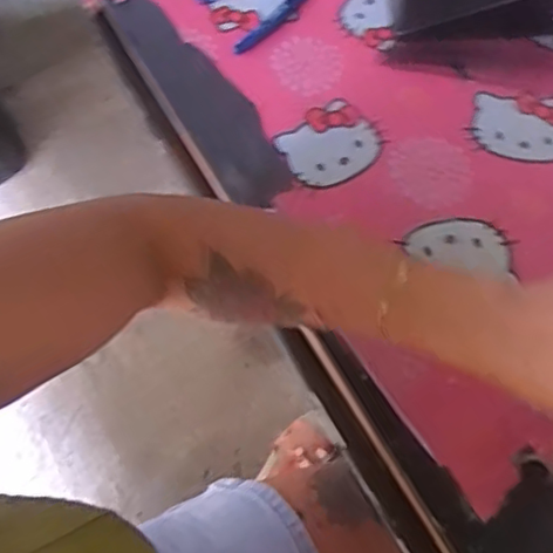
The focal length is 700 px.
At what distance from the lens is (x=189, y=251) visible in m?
0.415

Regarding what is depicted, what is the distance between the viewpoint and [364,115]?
1.883ft

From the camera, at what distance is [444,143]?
0.555m

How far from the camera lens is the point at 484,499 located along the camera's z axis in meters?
0.457

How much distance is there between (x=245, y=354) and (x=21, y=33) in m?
1.053

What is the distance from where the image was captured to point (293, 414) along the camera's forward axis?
4.517 feet

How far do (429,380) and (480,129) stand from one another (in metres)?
0.214

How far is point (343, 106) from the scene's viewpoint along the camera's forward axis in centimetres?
58.0

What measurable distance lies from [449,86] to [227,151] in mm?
198

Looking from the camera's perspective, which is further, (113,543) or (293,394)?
(293,394)

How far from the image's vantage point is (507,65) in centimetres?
57.7

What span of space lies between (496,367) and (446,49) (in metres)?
0.322

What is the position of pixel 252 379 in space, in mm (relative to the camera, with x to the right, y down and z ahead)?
(-41, 194, 1430)

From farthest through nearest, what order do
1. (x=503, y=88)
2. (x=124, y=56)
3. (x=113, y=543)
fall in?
(x=124, y=56)
(x=503, y=88)
(x=113, y=543)

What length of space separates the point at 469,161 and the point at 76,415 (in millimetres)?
1107

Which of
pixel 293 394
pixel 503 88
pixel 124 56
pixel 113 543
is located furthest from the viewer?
pixel 293 394

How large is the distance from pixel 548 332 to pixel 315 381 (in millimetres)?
212

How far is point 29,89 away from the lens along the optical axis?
70.69 inches

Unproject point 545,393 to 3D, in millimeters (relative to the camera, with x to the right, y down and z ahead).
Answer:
(138, 59, 356)

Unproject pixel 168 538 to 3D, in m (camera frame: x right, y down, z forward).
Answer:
(-0.088, 0.219, 0.656)

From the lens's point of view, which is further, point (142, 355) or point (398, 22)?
point (142, 355)

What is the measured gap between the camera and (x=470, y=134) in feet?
1.827

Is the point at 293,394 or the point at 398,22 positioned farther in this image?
the point at 293,394
